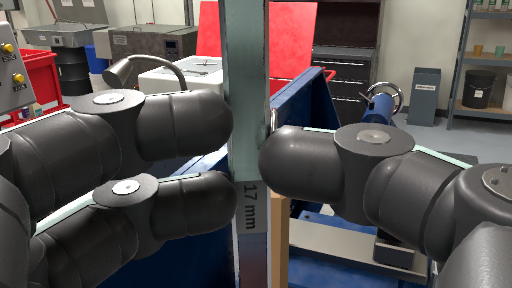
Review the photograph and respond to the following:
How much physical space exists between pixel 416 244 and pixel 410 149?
0.03 meters

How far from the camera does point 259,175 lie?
14.8 centimetres

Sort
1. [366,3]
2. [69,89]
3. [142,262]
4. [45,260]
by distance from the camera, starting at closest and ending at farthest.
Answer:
[45,260] < [142,262] < [366,3] < [69,89]

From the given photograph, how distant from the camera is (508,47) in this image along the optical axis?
14.312 ft

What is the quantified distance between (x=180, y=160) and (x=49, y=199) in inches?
48.36

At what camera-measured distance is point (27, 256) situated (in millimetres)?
77

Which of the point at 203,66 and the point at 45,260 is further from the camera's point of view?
the point at 203,66

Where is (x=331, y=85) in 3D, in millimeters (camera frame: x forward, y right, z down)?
(4326, 806, -624)

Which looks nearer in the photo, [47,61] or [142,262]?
[142,262]

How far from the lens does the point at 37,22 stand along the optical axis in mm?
6638

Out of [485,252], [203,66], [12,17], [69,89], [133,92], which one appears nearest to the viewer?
[485,252]

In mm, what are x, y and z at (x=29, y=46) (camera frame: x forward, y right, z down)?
(6648, -3714, -1599)

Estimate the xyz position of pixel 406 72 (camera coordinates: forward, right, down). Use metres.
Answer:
(4.843, 1.798, -0.854)

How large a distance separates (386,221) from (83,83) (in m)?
6.38

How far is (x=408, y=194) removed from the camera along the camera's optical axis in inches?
4.08

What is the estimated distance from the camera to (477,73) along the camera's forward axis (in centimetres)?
430.7

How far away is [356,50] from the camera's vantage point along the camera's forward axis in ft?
14.22

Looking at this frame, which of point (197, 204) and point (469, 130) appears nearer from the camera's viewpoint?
point (197, 204)

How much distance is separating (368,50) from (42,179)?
4.53 m

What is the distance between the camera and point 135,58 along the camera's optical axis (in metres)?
1.30

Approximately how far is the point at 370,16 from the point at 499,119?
189.3cm

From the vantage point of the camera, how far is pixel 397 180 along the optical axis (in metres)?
0.11

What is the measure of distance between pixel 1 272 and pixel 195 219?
72mm
